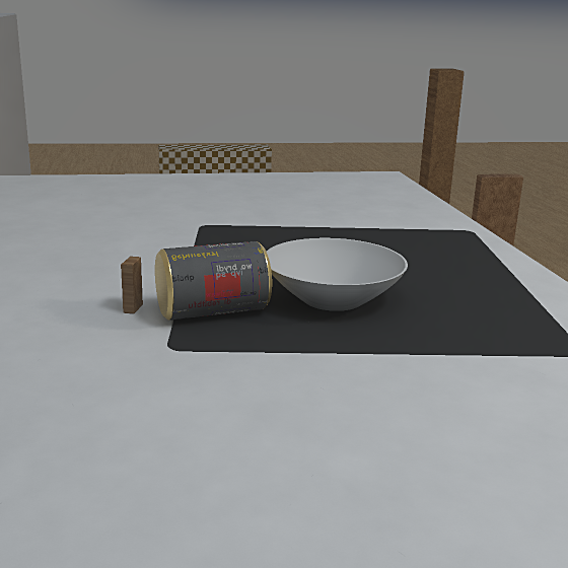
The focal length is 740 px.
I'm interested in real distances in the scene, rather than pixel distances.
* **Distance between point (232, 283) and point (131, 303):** 115 mm
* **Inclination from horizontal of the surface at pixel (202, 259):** 31°
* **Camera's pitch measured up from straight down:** 69°
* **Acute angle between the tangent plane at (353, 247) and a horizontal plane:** 57°
